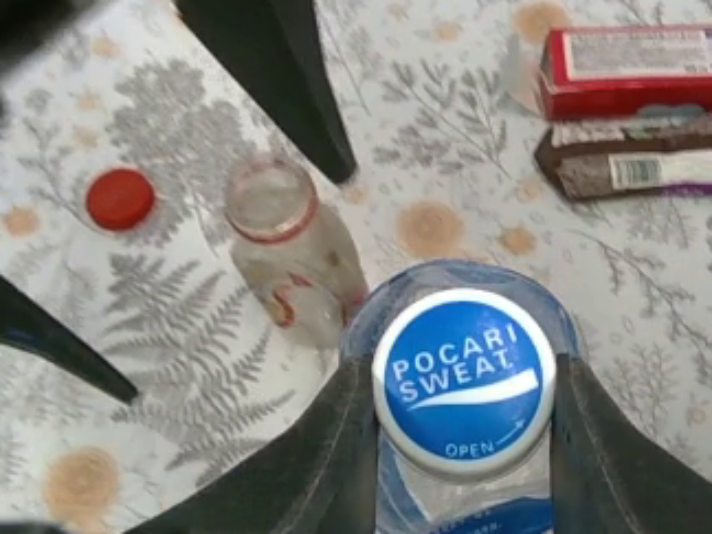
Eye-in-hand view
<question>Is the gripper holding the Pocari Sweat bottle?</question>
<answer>Yes, it is.</answer>
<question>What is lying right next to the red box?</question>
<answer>A brown wrapped item with a barcode on it is next to the red box.</answer>
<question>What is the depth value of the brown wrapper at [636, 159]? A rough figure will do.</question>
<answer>51 centimeters</answer>
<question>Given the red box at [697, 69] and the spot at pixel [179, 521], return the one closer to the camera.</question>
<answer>the spot at pixel [179, 521]</answer>
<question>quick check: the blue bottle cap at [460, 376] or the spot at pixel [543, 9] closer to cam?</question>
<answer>the blue bottle cap at [460, 376]</answer>
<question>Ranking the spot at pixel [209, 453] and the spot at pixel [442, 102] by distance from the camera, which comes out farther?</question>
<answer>the spot at pixel [442, 102]</answer>
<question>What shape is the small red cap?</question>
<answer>The small red cap is round.</answer>
